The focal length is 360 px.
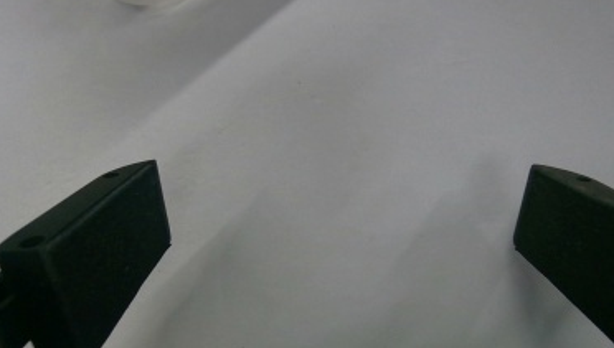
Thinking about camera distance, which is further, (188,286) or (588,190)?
(188,286)

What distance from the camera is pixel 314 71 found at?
13.8cm

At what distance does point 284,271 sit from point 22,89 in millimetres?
141

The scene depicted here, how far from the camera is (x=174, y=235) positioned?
0.120 m

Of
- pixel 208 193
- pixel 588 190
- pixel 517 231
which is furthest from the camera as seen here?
pixel 208 193

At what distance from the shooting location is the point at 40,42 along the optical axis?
0.167 meters

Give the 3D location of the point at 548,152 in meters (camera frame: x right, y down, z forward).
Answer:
(0.078, -0.007, 0.112)

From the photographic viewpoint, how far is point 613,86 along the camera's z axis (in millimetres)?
118

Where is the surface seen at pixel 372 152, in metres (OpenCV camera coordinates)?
(0.022, -0.007, 0.121)

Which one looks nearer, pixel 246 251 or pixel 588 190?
pixel 588 190

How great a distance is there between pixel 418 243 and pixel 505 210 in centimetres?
2.9

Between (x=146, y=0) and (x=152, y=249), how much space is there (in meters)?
0.130

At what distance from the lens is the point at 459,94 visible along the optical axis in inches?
4.91

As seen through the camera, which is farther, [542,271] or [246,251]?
[246,251]

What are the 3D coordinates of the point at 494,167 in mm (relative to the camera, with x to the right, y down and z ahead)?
(60, -2, 113)

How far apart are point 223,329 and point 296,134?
2.66 inches

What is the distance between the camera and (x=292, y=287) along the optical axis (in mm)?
108

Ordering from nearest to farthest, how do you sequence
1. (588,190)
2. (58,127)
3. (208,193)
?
(588,190)
(208,193)
(58,127)

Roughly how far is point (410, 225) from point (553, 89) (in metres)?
0.070

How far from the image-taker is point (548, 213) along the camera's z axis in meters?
0.077

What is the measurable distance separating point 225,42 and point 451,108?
9.3cm

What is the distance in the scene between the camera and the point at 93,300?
6.2 cm

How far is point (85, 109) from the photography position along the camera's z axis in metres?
0.148
